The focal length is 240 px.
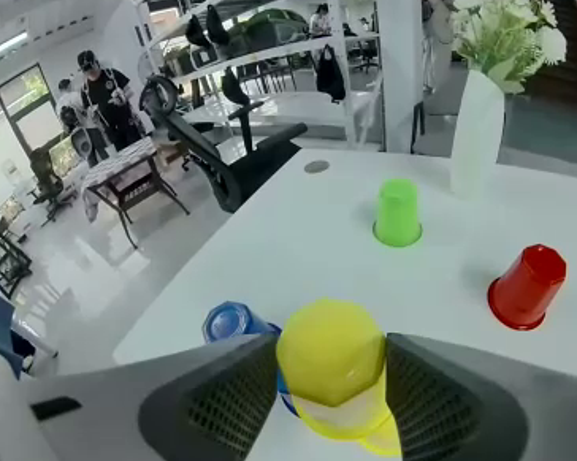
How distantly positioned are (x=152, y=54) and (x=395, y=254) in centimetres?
274.7

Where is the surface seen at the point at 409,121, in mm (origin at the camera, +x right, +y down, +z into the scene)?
(772, -722, 1339)

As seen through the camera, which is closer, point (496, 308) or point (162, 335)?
point (496, 308)

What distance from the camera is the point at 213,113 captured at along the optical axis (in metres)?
2.020

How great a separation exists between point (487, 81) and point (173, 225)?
2.252 metres

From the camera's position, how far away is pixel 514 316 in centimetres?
17.2

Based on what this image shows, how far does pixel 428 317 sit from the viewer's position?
223 mm

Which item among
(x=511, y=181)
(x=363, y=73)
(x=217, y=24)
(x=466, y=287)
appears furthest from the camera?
(x=363, y=73)

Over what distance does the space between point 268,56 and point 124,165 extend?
1266 mm

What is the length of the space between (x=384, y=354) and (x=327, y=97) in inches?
70.47

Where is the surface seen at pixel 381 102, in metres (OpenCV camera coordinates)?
(0.619, -0.899, 1.446)

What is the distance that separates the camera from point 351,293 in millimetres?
277

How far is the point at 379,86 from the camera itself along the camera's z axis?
1345 millimetres

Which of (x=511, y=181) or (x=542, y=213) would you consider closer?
(x=542, y=213)

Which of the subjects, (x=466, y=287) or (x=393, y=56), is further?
(x=393, y=56)

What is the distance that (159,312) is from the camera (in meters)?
0.338

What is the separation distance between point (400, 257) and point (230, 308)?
21.6cm

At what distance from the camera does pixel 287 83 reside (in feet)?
12.933

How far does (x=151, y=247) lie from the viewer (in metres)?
1.916

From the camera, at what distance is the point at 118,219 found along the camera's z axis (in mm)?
2484

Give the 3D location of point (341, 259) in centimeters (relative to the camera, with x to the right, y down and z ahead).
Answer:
(7.2, 3.9, 32.0)

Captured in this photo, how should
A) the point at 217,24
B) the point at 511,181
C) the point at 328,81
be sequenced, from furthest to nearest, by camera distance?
the point at 217,24 > the point at 328,81 > the point at 511,181

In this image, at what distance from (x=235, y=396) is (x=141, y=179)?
2.473 meters
